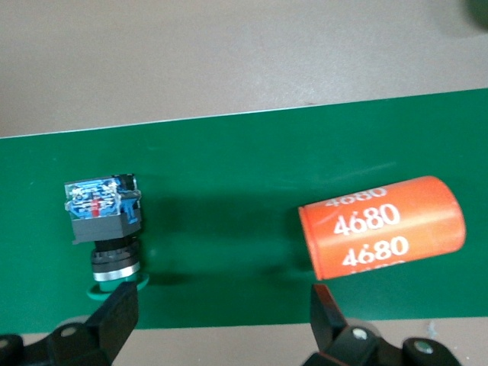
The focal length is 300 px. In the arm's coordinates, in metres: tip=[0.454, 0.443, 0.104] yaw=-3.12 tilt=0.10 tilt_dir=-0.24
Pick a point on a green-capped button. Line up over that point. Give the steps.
Green-capped button: at (104, 224)
Spot straight below the gripper: (235, 265)
Offset right in the image: about -0.078 m
Offset up in the image: about 0.034 m
Image right, in the arm's axes = (cos(yaw), sin(yaw)) = (cos(-3.12), sin(-3.12)) = (-1.000, -0.022)
Image up, in the arm's axes = (-sin(yaw), cos(yaw)) = (0.022, -1.000)
Move = offset right * image right + offset up * image up = -0.078 * (-1.000, -0.022) + 0.034 * (0.022, -1.000) = (0.079, -0.032) m
New position = tip + move = (0.454, 0.443) + (0.079, -0.032) = (0.533, 0.411) m
Length of the move = sqrt(0.079^2 + (-0.032)^2) = 0.085 m
Lined up to begin with (within 0.02 m)? 0.085 >= 0.02, so no
